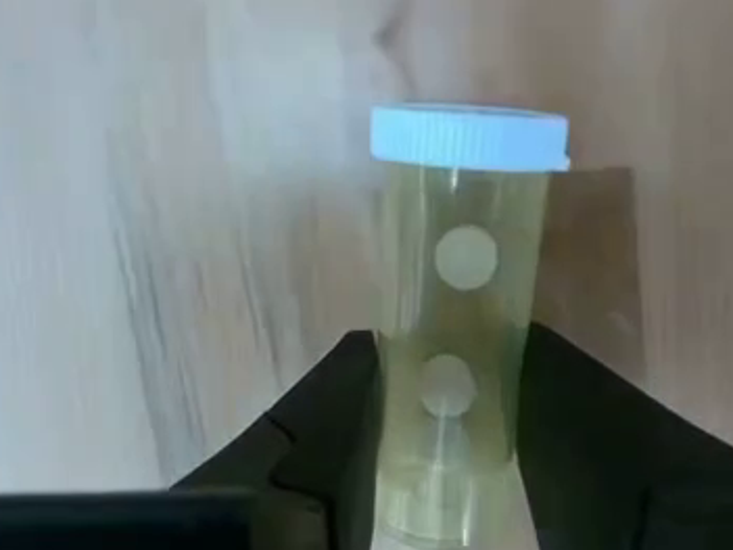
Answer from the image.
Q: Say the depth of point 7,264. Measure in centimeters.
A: 11.3 centimetres
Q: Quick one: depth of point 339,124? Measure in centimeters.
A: 9.7 centimetres
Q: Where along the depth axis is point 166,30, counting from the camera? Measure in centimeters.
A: 9.7 centimetres
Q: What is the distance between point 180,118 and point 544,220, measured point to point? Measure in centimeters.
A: 5.6 centimetres
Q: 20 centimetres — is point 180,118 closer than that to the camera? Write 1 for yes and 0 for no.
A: 1
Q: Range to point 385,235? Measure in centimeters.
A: 9.8 centimetres
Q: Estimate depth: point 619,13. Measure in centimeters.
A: 8.7 centimetres
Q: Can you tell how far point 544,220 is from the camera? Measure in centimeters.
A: 9.5 centimetres
